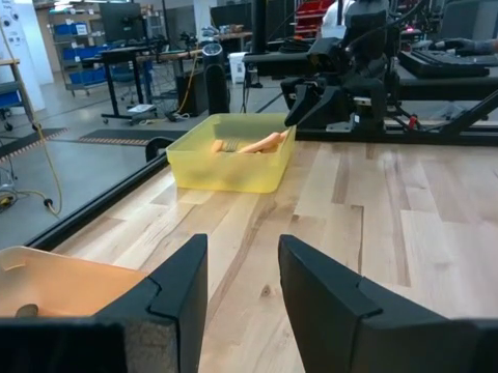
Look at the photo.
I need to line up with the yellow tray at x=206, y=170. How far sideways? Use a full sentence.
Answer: Measured left/right from the fingertips, the yellow tray at x=206, y=170 sits 2.2 centimeters left.
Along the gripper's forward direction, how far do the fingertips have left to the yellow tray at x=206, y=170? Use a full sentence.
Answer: For the fingertips to be even with the yellow tray at x=206, y=170, the arm must advance 41.0 centimeters.
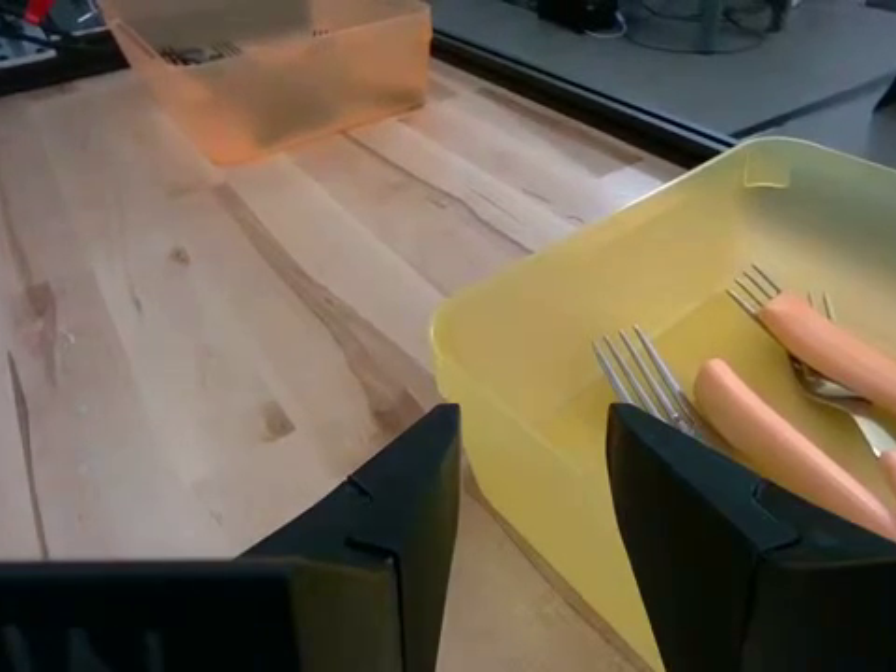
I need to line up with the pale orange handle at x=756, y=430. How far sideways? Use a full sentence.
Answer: Measured left/right from the fingertips, the pale orange handle at x=756, y=430 sits 7.7 centimeters right.
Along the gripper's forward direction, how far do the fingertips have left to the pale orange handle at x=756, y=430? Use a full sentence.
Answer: For the fingertips to be even with the pale orange handle at x=756, y=430, the arm must advance 8.1 centimeters.
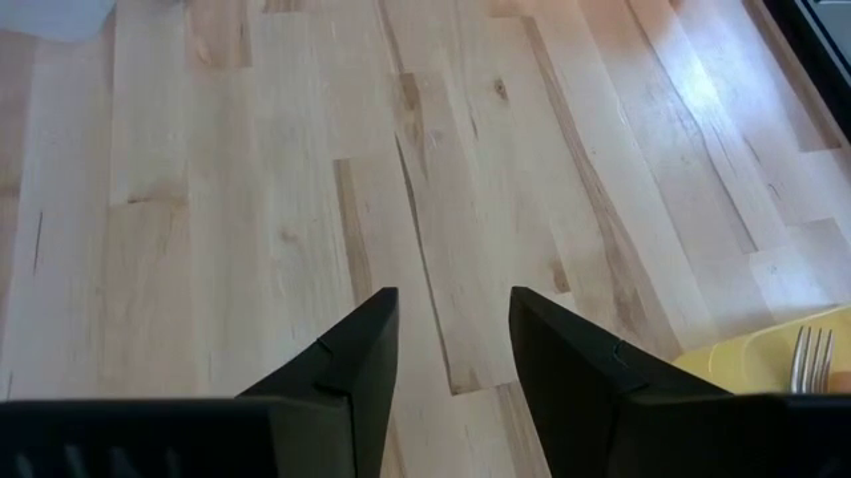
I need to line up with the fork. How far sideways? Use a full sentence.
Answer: Measured left/right from the fingertips, the fork sits 23.1 centimeters right.
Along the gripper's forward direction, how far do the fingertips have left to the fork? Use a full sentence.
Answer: For the fingertips to be even with the fork, the arm must advance 12.9 centimeters.
